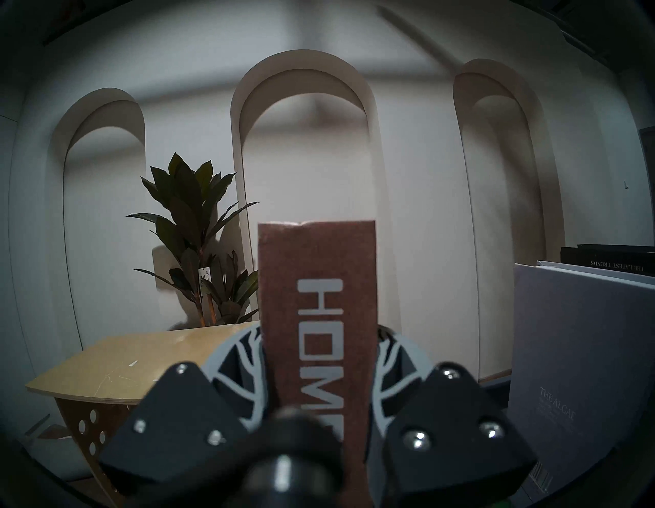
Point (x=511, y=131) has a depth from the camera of 158 cm.
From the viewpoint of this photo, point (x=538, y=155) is 155 cm away.
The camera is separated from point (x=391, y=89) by 132 cm.
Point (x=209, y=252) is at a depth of 126 cm.
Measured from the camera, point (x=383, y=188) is 139 cm away.
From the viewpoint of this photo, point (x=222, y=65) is 124 cm away.
